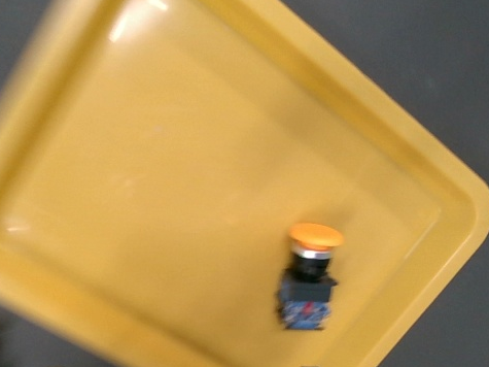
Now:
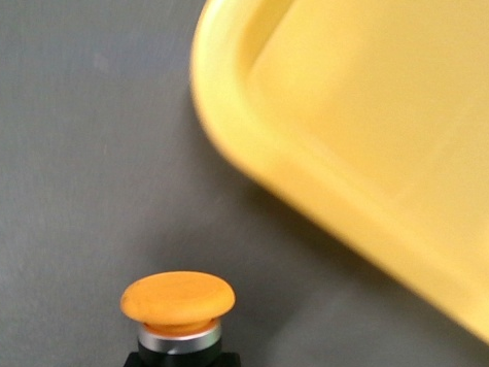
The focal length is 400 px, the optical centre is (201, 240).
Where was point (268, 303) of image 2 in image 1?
[20, 344]
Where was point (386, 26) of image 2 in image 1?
[62, 205]
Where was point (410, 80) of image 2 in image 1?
[81, 231]
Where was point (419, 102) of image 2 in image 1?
[89, 241]
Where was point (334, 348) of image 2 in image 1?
out of view
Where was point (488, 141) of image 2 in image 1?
[134, 260]
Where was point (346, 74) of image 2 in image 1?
[44, 229]
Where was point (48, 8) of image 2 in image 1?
out of view
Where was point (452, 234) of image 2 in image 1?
[123, 308]
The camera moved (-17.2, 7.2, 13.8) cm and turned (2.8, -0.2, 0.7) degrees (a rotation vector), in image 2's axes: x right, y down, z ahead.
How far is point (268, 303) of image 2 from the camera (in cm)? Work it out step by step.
Match in image 1: (20, 344)
Lens distortion: small
Without the rotation = (20, 344) rotated by (-2.8, 0.2, -0.7) degrees = (21, 367)
Disparity in x = 21 - 268 = -247 px
Pixels from centre = 21 - 201 = -180 px
Depth = (focal length × move right - pixels from centre × move ahead) / disparity = (400 × (-17.2) - (-180) × 13.8) / (-247) = (-6880 - (-2484)) / (-247) = -4396 / (-247) = 17.8 cm
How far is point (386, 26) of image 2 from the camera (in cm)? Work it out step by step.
Match in image 1: (62, 205)
Lens distortion: small
Without the rotation = (62, 205) rotated by (-2.8, 0.2, -0.7) degrees = (64, 226)
Disparity in x = 64 - 386 = -322 px
Pixels from centre = 64 - 201 = -137 px
Depth = (focal length × move right - pixels from centre × move ahead) / disparity = (400 × (-17.2) - (-137) × 13.8) / (-322) = (-6880 - (-1890.6)) / (-322) = -4989.4 / (-322) = 15.5 cm
